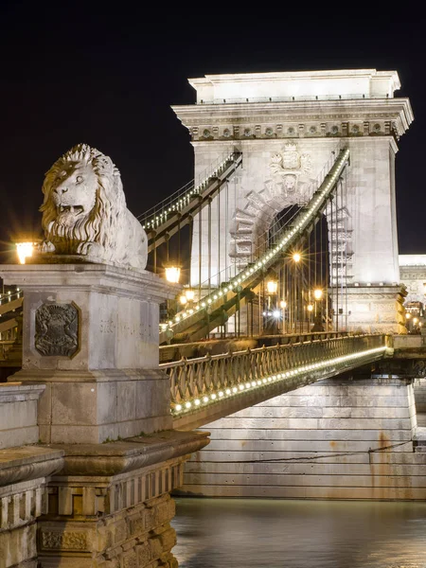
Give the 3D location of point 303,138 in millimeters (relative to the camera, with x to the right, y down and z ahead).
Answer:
(4491, -7219, 60344)

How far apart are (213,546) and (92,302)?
23896 millimetres

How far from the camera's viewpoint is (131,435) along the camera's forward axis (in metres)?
12.1

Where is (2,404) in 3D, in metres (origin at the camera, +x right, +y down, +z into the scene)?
(-1.83, 1.05, 10.53)

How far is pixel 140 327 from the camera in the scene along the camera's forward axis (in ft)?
42.3

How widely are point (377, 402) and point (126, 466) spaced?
34841 millimetres

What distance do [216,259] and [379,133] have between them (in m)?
10.2

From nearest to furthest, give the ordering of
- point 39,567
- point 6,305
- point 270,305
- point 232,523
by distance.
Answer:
point 39,567, point 6,305, point 232,523, point 270,305

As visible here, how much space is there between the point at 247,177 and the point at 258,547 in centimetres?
2921

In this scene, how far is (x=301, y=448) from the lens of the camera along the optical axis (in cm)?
4366

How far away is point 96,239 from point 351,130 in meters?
49.4

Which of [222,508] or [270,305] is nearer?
[222,508]

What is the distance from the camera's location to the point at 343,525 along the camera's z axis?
37625 mm

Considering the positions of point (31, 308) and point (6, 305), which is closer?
point (31, 308)

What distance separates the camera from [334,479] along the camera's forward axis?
142 feet

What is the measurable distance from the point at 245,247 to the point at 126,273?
48171mm

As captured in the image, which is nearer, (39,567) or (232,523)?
(39,567)

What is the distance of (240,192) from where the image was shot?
198ft

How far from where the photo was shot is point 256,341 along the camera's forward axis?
37.1 metres

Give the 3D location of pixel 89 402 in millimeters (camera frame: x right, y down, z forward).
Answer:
(-1142, 1098, 11227)

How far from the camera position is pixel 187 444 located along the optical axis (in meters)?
12.9

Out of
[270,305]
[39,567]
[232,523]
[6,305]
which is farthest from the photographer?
[270,305]

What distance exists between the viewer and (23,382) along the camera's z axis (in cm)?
1118
